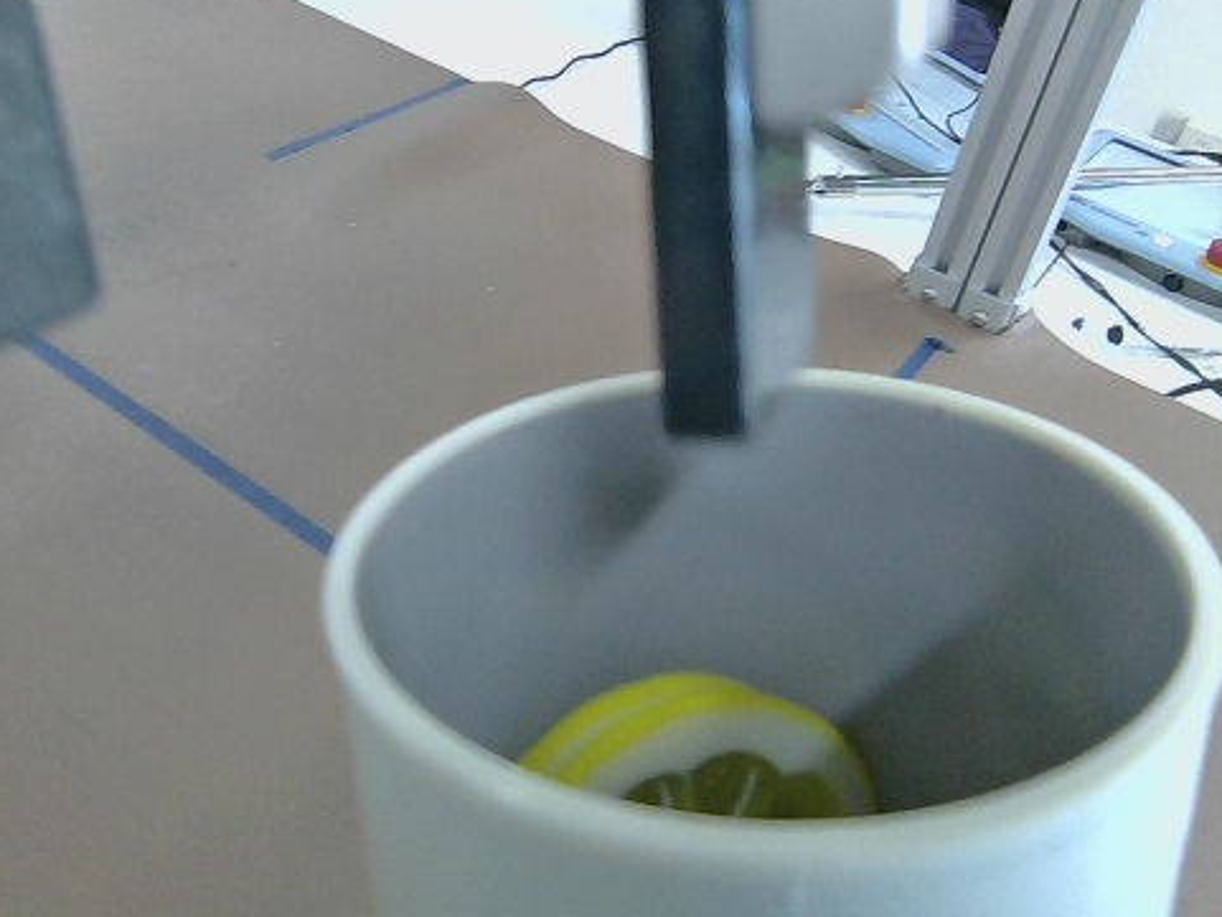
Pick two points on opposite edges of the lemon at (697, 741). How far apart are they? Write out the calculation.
Real span ≈ 4.4 cm
Opposite edges: (552, 728), (858, 757)
Apparent span = √((858 - 552)² + (757 - 728)²) = 307 px
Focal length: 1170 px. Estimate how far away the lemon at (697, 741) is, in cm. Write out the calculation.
Depth = focal length × real span / apparent span = 1170 × 4.4 / 307 = 16.8 cm
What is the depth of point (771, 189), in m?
0.110
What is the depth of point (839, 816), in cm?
15.7
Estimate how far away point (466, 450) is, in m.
0.147
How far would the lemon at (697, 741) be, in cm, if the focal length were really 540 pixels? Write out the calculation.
Depth = focal length × real span / apparent span = 540 × 4.4 / 307 = 7.7 cm
